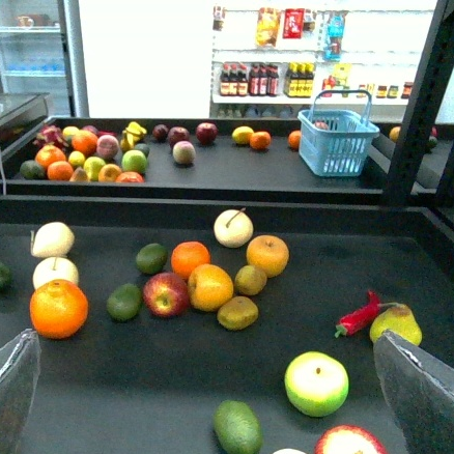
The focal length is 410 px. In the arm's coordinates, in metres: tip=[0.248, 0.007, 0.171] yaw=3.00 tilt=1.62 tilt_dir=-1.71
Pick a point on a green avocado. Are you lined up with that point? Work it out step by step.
Green avocado: pixel (238, 429)
Spot straight below the gripper: below the image
Gap right in the image ≈ 0.065 m
Gap up in the image ≈ 0.266 m
Image right, in the arm's axes = (cos(yaw), sin(yaw)) = (cos(3.00), sin(3.00)) = (-0.990, 0.141)
Image up, in the arm's axes = (-sin(yaw), cos(yaw)) = (-0.141, -0.990)
Move = gap right × image right + gap up × image up = 0.065 × (-0.990, 0.141) + 0.266 × (-0.141, -0.990) = (-0.102, -0.254) m
Target = tip + move = (0.248, 0.007) + (-0.102, -0.254) = (0.146, -0.247) m
Distance to move = √((-0.102)² + (-0.254)²) = 0.274 m
Lined up (within 0.02 m)? 0.274 ≥ 0.02, so no
